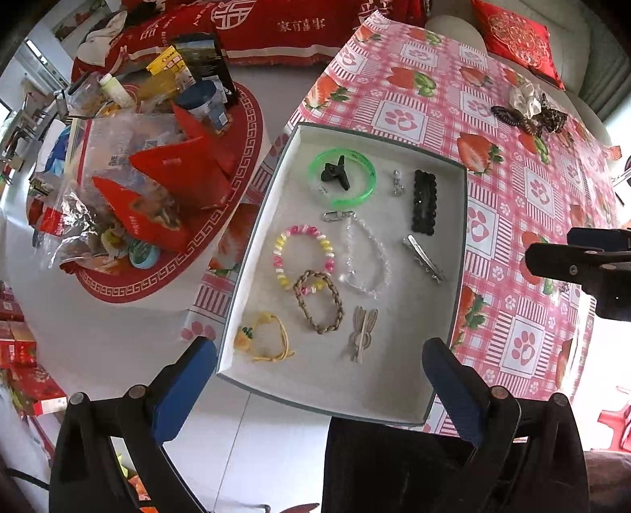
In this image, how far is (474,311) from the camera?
24.2cm

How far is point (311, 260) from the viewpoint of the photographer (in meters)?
0.258

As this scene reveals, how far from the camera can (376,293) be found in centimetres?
24.9

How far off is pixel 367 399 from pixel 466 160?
0.334 metres

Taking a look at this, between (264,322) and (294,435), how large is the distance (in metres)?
0.715

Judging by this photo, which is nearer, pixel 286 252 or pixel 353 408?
pixel 353 408

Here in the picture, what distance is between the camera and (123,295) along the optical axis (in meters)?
0.486

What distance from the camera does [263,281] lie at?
258mm

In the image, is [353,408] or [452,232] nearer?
[353,408]

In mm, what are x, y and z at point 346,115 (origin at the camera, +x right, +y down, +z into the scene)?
(44, -204, 317)

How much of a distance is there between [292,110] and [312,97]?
0.803m

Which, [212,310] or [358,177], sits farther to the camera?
[358,177]

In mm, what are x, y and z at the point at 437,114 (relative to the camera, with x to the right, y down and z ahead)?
(189, -226, 312)

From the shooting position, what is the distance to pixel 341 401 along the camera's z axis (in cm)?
22.2

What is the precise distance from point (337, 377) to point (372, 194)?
20.3 centimetres

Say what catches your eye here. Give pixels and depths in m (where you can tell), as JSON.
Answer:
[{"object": "pink-and-yellow beaded bracelet", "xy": [303, 252]}, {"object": "silver alligator clip", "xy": [424, 259], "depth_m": 0.251}, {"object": "jewelry tray", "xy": [316, 358], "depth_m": 0.237}, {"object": "small silver charm", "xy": [398, 184], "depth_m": 0.275}, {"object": "clear bead strand", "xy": [363, 256]}, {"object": "black beaded snap clip", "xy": [424, 201], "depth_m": 0.267}]

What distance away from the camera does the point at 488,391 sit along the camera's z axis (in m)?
0.061

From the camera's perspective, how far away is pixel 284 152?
26.2 centimetres
